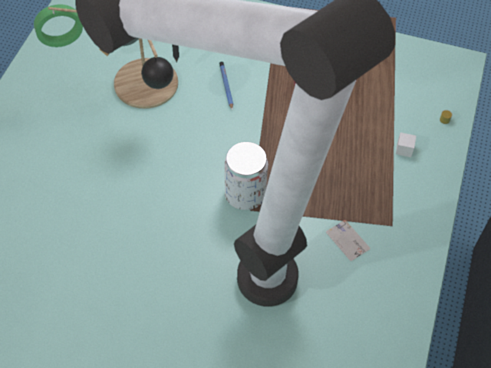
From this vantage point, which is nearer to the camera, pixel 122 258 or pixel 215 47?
pixel 215 47

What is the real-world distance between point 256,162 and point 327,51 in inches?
28.36

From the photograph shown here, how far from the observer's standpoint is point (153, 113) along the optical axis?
1833 mm

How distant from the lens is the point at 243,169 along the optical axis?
158.4 cm

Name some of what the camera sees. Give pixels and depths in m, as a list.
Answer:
- marker (226, 84): 1.869 m
- jar (245, 175): 1.581 m

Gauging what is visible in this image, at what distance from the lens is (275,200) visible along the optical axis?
125.3cm

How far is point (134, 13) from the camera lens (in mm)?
1116

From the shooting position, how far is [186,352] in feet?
4.948

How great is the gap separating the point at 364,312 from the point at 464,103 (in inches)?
24.14

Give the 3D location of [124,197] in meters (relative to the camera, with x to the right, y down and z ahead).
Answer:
(-0.262, 0.029, 1.702)

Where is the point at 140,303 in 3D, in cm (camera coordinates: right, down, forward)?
(-21.0, 23.9, 156.3)

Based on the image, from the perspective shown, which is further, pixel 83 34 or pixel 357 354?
pixel 83 34

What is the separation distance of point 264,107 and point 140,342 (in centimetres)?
63.7

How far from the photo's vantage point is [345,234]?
165.8cm

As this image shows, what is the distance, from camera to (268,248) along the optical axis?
140.9 cm

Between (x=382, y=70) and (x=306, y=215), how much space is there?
46.5 centimetres

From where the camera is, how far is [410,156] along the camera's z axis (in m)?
1.772

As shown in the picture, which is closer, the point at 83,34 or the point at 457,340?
the point at 83,34
